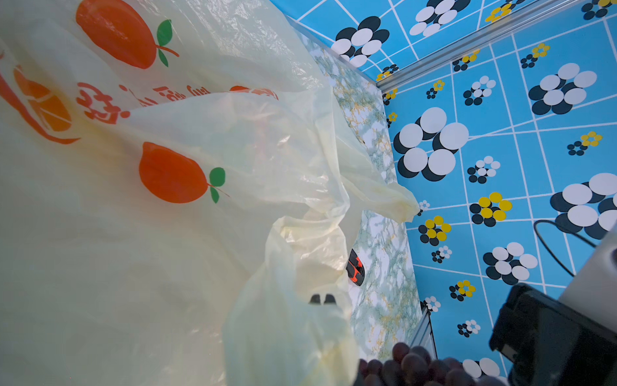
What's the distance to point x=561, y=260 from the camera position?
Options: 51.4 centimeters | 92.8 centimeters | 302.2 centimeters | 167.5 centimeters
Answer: 51.4 centimeters
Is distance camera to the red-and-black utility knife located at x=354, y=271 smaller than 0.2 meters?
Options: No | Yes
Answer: No
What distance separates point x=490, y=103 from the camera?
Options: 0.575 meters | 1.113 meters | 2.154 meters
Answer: 0.575 meters
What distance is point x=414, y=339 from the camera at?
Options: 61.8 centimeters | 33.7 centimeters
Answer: 61.8 centimeters
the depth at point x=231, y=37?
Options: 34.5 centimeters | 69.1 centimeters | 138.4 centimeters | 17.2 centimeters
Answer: 17.2 centimeters
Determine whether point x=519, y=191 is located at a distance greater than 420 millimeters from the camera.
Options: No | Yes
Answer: Yes
